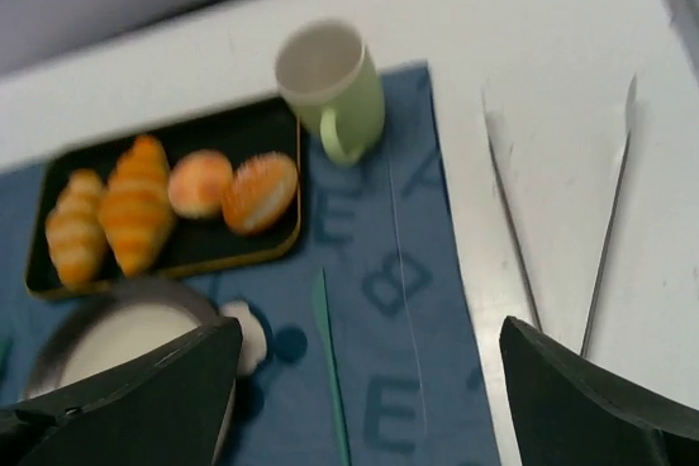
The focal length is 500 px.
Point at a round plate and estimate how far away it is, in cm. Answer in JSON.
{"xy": [141, 314], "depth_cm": 46.7}
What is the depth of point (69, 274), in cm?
49.1
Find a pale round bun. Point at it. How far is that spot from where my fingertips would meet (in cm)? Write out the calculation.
Where the fingertips would meet: pixel (369, 330), depth ≈ 14.9 cm
Pale round bun: pixel (200, 181), depth ≈ 46.9 cm
Ahead = object depth - fingertip depth = 46.9 - 14.9 = 32.0 cm
Right of the fingertips ≈ -17.4 cm
Down from the fingertips ≈ -10.5 cm
Distance = √(ahead² + right² + down²) = √(32.0² + (-17.4)² + (-10.5)²) = 37.9 cm
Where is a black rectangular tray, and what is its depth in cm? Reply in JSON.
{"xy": [200, 247], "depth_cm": 48.7}
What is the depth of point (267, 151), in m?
0.51
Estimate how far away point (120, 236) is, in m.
0.48
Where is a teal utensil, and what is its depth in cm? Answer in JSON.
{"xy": [321, 293], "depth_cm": 43.8}
